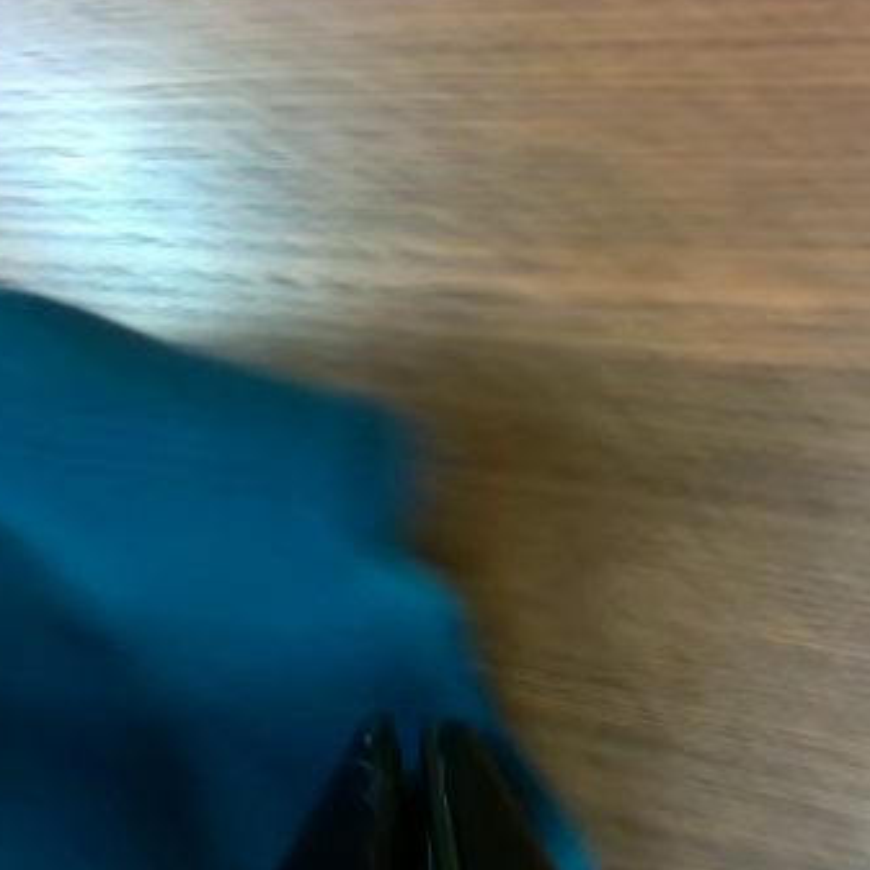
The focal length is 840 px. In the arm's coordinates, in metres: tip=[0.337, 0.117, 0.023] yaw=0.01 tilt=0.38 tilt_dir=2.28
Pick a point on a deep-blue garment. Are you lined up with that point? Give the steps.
Deep-blue garment: pixel (27, 600)
Where the gripper would land: (483, 645)
Error right in the image ≈ -0.083 m
Error up in the image ≈ -0.001 m
Image right, in the arm's axes = (cos(yaw), sin(yaw)) = (cos(0.01), sin(0.01)) = (1.000, 0.010)
Image up, in the arm's axes = (-sin(yaw), cos(yaw)) = (-0.010, 1.000)
Move = error right * image right + error up * image up = -0.083 * (1.000, 0.010) + (-0.001) * (-0.010, 1.000) = (-0.083, -0.002) m
Target = tip + move = (0.337, 0.117) + (-0.083, -0.002) = (0.254, 0.115) m
Length of the move = sqrt((-0.083)^2 + (-0.002)^2) = 0.083 m
Lined up (within 0.02 m)? 0.083 >= 0.02, so no
